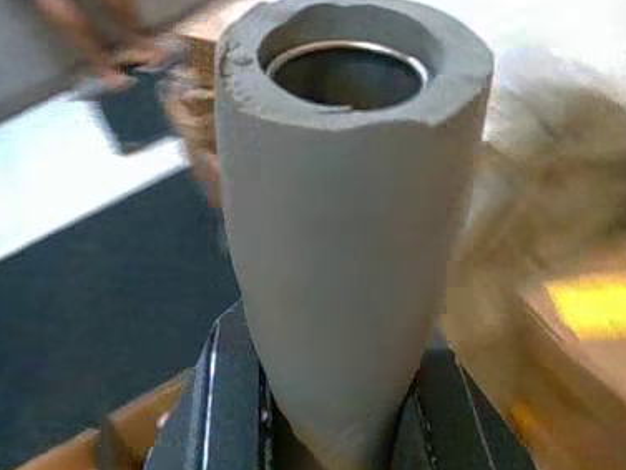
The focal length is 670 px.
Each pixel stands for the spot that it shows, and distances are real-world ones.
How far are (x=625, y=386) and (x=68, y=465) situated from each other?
2.383 feet

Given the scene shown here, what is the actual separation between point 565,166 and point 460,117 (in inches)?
32.87

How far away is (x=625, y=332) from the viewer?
2.429 ft

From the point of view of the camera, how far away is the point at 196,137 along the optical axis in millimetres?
1322

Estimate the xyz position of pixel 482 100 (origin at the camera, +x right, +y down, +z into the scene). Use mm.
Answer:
(16, -13, 64)

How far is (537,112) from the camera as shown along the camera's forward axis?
2.672ft

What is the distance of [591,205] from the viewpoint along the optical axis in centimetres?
87.0

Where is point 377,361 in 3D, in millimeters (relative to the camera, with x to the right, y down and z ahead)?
(7, 13, 70)

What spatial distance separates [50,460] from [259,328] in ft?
3.227

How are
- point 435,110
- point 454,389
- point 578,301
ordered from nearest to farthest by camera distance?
point 435,110 → point 454,389 → point 578,301

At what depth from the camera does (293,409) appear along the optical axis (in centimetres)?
7.6

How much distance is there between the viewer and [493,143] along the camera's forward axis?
80.7 centimetres

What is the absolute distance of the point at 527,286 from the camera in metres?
0.831

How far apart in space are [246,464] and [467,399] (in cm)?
2.9

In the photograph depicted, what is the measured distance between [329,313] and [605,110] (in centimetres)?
88.7

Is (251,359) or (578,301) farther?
(578,301)

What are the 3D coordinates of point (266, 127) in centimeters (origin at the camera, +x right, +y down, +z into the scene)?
(-0.4, -0.9, 5.9)

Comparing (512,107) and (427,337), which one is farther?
(512,107)

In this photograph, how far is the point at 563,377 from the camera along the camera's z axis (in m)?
0.772

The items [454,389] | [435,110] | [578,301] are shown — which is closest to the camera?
[435,110]

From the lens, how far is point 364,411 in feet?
0.248

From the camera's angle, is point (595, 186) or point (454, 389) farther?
point (595, 186)
